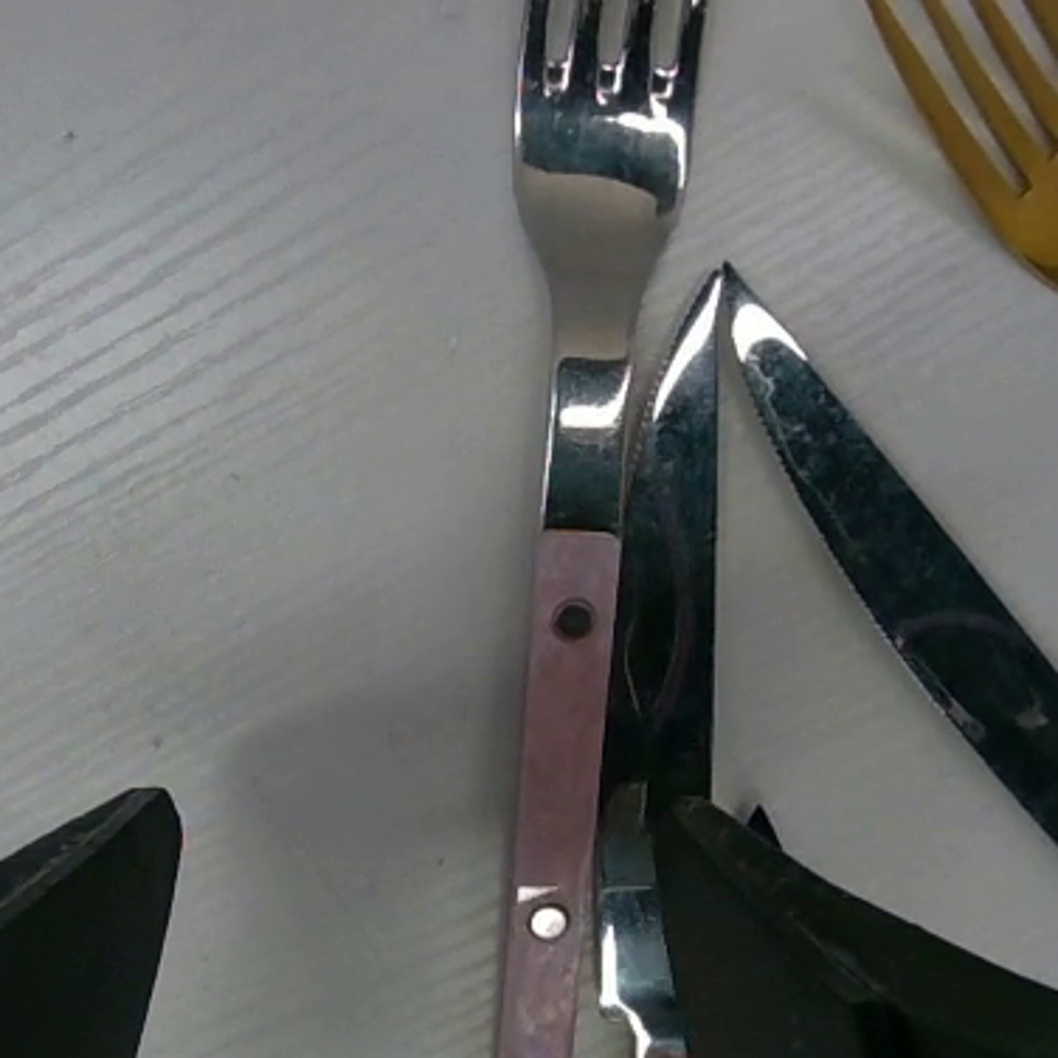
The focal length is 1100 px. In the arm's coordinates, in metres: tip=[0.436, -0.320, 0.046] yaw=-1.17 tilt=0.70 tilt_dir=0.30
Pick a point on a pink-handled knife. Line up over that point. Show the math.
Pink-handled knife: pixel (679, 507)
Where the gripper would land: (410, 786)
Offset right in the picture ≈ 0.038 m
Offset up in the picture ≈ 0.041 m
Picture right, in the arm's axes = (cos(yaw), sin(yaw)) = (cos(-1.17), sin(-1.17)) = (0.390, -0.921)
Picture up, in the arm's axes = (-sin(yaw), cos(yaw)) = (0.921, 0.390)
Move = offset right * picture right + offset up * picture up = 0.038 * (0.390, -0.921) + 0.041 * (0.921, 0.390) = (0.053, -0.019) m
Goal = tip + move = (0.436, -0.320) + (0.053, -0.019) = (0.489, -0.339) m
Distance to move = sqrt(0.053^2 + (-0.019)^2) = 0.056 m
Lined up already (within 0.02 m)? 0.056 >= 0.02, so no
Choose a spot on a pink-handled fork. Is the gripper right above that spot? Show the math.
Pink-handled fork: pixel (561, 845)
Where the gripper would land: (410, 786)
Offset right in the picture ≈ 0.022 m
Offset up in the picture ≈ -0.008 m
Picture right, in the arm's axes = (cos(yaw), sin(yaw)) = (cos(-1.17), sin(-1.17)) = (0.390, -0.921)
Picture up, in the arm's axes = (-sin(yaw), cos(yaw)) = (0.921, 0.390)
Move = offset right * picture right + offset up * picture up = 0.022 * (0.390, -0.921) + (-0.008) * (0.921, 0.390) = (0.001, -0.023) m
Goal = tip + move = (0.436, -0.320) + (0.001, -0.023) = (0.437, -0.343) m
Distance to move = sqrt(0.001^2 + (-0.023)^2) = 0.023 m
Lined up (within 0.02 m)? 0.023 >= 0.02, so no
